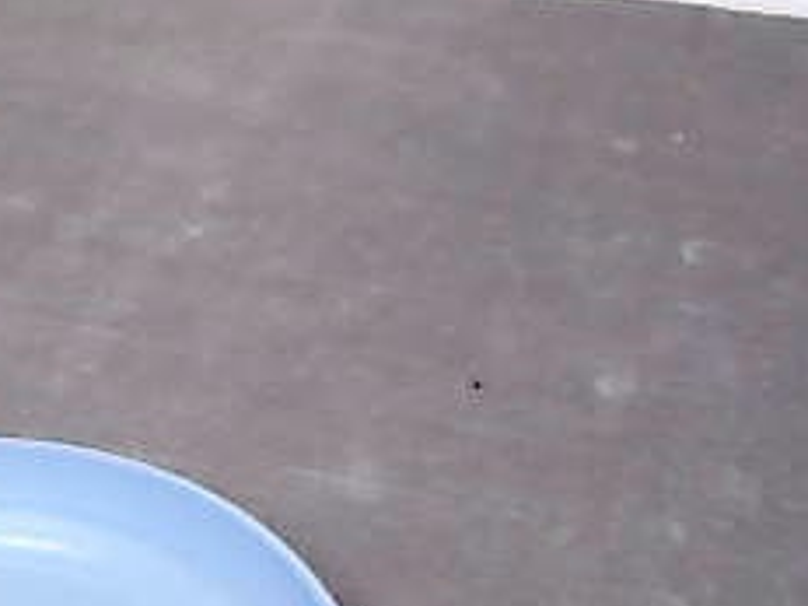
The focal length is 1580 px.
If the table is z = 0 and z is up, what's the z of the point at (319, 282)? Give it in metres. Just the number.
0.00
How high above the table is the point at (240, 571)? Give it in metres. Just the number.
0.03
